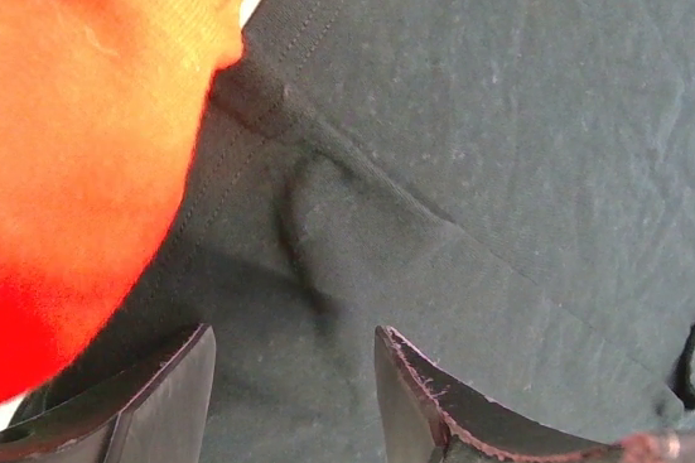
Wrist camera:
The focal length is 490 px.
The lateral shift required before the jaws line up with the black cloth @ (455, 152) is 60 mm right.
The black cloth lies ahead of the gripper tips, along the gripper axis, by 71 mm.
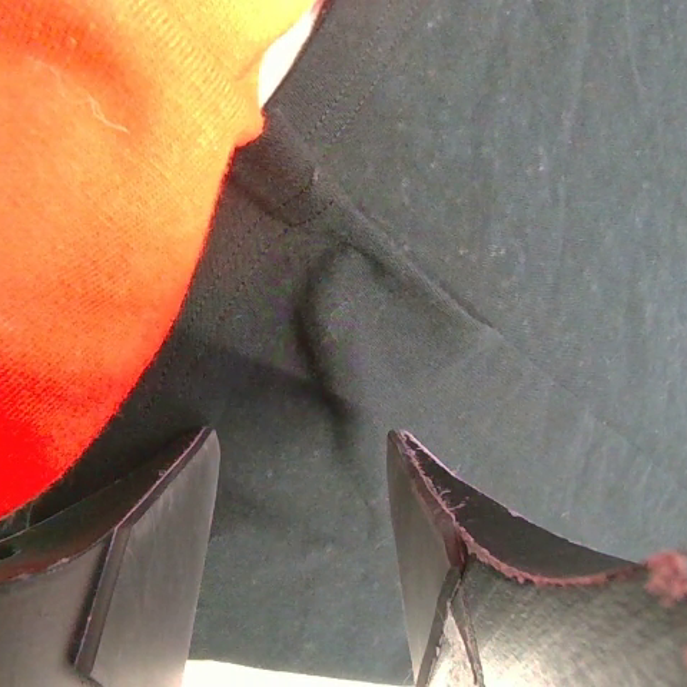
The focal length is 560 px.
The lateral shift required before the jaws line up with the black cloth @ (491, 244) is 62 mm right.
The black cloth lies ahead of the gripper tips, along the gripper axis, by 69 mm.
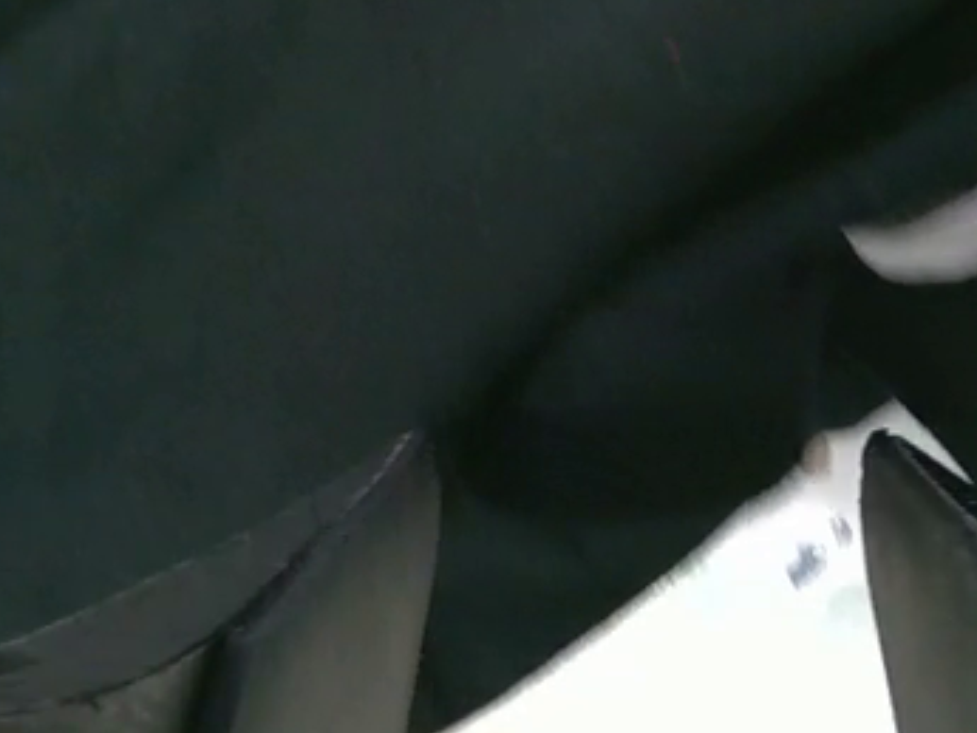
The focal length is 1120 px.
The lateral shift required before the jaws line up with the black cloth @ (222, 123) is 75 mm left.
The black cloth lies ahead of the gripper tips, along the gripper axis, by 71 mm.
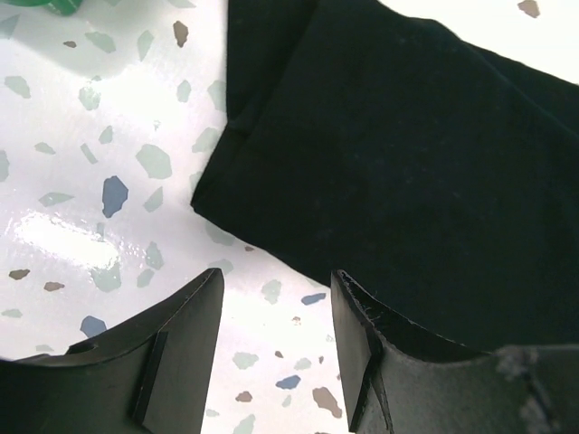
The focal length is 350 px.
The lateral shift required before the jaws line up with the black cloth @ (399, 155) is 75 mm right.
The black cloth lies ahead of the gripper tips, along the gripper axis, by 98 mm.
